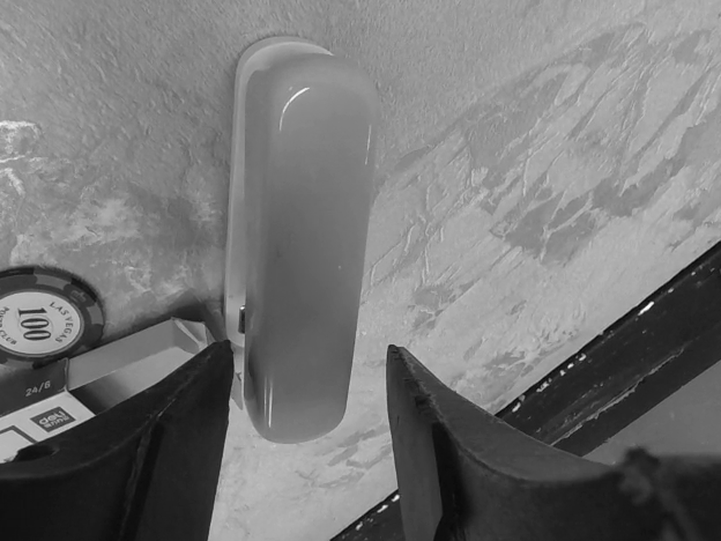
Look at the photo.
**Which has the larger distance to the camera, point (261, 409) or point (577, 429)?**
point (577, 429)

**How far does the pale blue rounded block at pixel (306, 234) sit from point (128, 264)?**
71 millimetres

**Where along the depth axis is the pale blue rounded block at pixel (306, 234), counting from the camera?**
117 millimetres

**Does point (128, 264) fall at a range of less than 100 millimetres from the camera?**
no

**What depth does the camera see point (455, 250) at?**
203 millimetres

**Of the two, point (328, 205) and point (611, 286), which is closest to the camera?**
point (328, 205)

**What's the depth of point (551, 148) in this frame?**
190 millimetres

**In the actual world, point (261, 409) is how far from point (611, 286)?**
203 millimetres

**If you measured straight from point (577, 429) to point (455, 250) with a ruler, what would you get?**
201 millimetres

